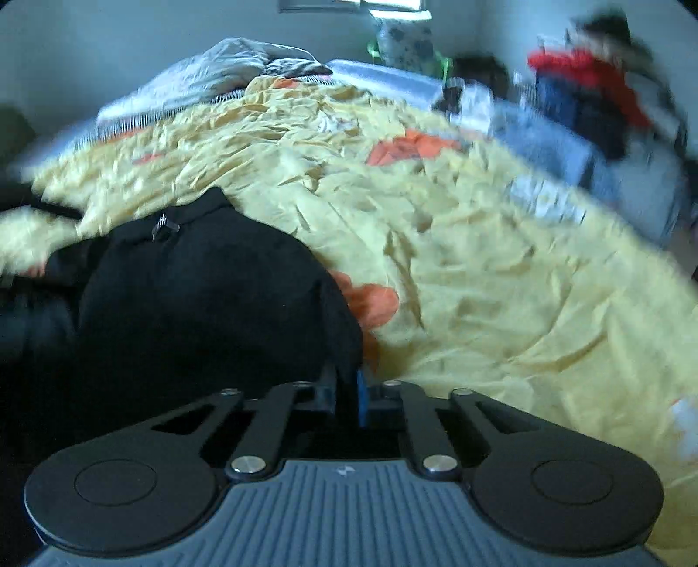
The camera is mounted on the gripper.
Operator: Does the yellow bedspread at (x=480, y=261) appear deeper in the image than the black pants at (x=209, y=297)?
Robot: yes
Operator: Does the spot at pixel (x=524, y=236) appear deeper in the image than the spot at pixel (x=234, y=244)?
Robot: yes
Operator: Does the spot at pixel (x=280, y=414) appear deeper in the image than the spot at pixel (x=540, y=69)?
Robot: no
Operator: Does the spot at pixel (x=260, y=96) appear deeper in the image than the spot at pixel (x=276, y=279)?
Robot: yes
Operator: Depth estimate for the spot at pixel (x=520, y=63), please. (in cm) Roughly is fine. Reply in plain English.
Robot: Close to 174 centimeters.
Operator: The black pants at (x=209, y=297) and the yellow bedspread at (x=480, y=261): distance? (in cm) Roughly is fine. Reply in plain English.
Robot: About 19 centimeters apart.
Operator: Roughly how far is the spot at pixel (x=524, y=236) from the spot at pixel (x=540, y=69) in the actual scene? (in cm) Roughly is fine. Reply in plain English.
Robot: I'd say 166 centimeters.
